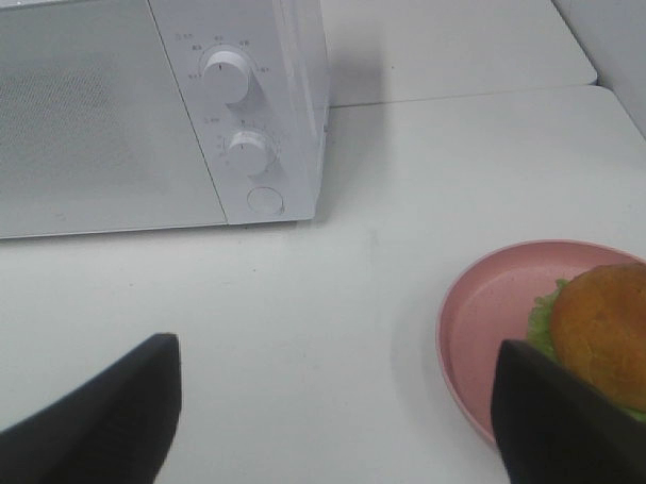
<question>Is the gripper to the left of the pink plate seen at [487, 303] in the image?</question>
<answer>Yep</answer>
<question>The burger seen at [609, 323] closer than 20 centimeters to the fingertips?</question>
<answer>Nope</answer>
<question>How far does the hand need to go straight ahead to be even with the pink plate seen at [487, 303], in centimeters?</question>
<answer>29.6</answer>
